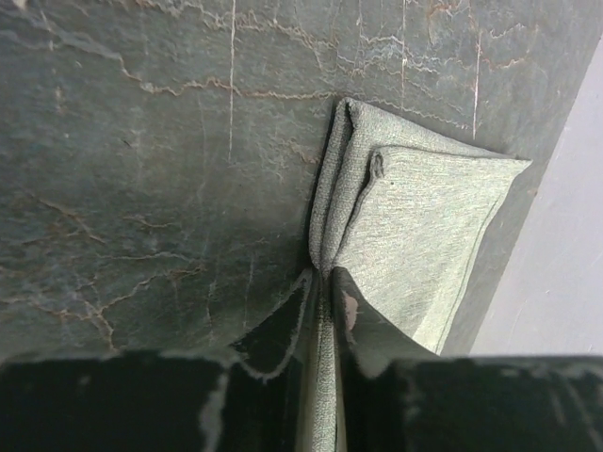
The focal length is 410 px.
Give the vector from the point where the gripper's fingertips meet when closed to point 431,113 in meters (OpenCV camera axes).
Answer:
(0.053, -0.073, 0.042)

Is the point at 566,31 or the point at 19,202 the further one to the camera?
the point at 566,31

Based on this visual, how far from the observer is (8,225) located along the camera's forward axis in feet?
0.25

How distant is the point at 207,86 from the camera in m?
0.10

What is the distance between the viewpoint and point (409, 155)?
0.17 metres

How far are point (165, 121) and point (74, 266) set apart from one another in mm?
36

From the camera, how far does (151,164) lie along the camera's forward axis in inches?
3.62

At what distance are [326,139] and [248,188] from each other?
3.5 cm

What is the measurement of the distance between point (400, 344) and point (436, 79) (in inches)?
5.65

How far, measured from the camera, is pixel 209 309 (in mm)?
122

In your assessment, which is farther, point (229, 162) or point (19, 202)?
point (229, 162)

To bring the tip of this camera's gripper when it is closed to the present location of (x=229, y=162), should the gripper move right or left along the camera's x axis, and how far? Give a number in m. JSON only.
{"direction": "left", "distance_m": 0.027}

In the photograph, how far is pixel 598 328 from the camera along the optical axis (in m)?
0.51

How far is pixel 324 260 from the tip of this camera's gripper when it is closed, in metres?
0.007

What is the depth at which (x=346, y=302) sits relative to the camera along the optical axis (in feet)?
0.35

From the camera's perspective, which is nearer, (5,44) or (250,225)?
(5,44)

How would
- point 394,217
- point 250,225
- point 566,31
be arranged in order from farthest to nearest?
point 566,31 → point 394,217 → point 250,225

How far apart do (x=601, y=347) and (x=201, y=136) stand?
0.61m

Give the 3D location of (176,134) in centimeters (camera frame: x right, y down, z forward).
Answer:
(-2.8, -2.1, 9.4)

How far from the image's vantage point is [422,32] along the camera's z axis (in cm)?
15.8

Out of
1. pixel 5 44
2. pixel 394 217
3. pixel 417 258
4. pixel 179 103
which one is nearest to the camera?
pixel 5 44

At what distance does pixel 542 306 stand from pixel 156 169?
1.952 ft

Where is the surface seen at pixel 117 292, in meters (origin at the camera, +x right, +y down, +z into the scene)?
(-0.042, 0.015, 0.097)

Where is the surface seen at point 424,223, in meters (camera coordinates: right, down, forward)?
(0.067, -0.001, 0.218)

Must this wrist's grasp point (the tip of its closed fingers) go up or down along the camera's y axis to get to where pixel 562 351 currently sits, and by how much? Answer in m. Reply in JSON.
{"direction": "down", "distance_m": 0.152}

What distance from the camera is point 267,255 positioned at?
0.440 ft

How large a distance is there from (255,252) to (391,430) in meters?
0.10
